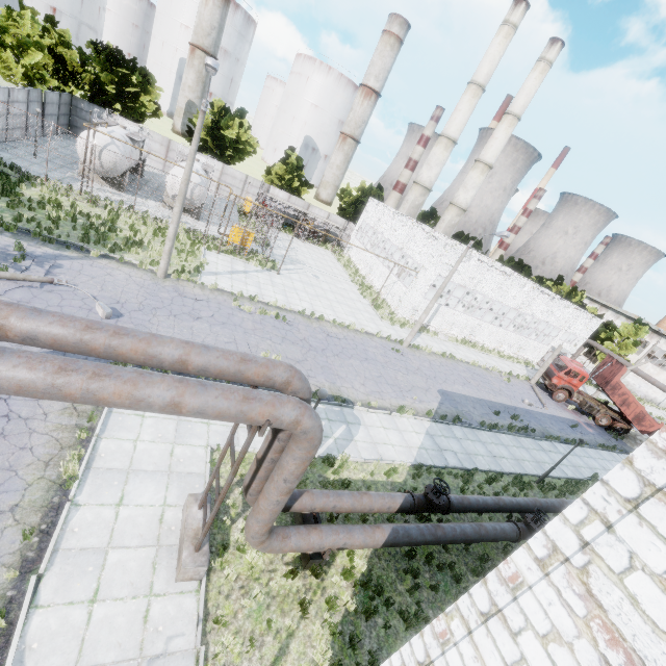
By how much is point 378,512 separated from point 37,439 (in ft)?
31.6

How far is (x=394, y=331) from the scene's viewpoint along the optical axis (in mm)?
28156

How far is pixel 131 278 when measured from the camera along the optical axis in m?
17.0

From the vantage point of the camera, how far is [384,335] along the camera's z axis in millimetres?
25828

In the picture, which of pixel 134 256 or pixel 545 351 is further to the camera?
pixel 545 351

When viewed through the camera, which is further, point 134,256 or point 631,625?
point 134,256

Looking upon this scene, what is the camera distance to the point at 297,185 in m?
43.7

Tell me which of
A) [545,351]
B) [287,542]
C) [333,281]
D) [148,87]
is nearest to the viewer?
[287,542]

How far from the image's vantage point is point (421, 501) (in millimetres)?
11047

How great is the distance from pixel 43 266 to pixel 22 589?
43.3 ft

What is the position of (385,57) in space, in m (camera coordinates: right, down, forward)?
(11.92, -62.46, 75.56)

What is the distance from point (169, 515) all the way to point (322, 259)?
32145 mm

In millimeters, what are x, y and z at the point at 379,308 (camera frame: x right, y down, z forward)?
(4387, -2317, 31547)

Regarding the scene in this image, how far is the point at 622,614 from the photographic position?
2.64 metres

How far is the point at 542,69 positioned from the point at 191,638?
59261mm

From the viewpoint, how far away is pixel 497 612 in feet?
11.3

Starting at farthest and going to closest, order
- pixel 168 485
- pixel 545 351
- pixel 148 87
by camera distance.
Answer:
1. pixel 545 351
2. pixel 148 87
3. pixel 168 485

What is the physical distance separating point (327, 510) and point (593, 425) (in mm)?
32542

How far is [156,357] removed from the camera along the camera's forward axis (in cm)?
550

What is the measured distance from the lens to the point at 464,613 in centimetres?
375

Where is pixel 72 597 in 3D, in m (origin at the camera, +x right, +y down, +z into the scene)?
(-5.08, 5.16, 6.49)

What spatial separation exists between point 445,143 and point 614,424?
36758mm
